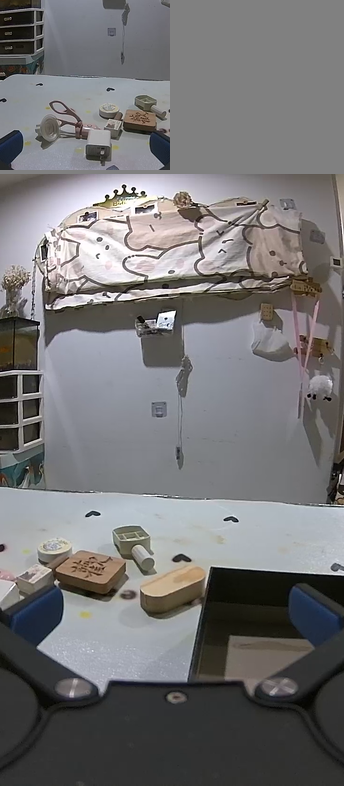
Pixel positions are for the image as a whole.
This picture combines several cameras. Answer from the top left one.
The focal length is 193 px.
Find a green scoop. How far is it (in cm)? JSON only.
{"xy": [148, 103], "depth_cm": 49.8}
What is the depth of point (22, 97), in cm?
57.7
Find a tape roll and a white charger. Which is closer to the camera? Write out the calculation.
Tape roll: at (109, 110), depth ~ 47.9 cm
White charger: at (98, 144), depth ~ 33.6 cm
Comparison: 33.6 < 47.9
Answer: white charger
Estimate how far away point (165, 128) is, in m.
0.429
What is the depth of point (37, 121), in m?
0.454
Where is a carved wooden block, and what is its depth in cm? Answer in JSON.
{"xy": [140, 120], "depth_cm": 42.8}
